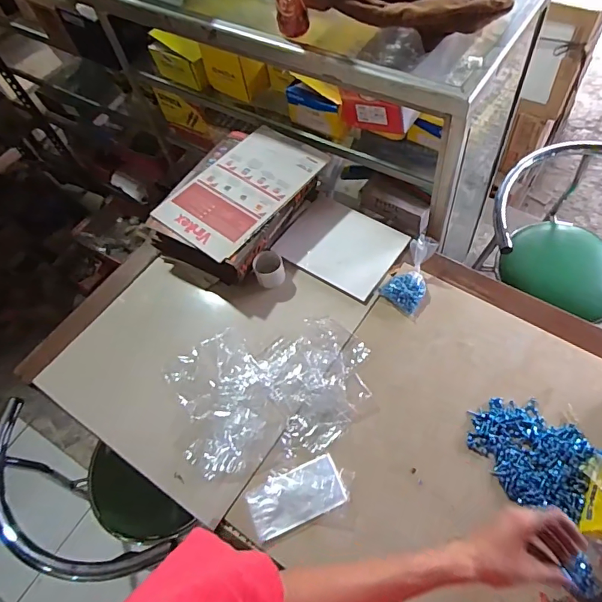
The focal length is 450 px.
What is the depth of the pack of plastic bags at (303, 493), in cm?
75.2
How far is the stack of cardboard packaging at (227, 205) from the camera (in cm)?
102.1
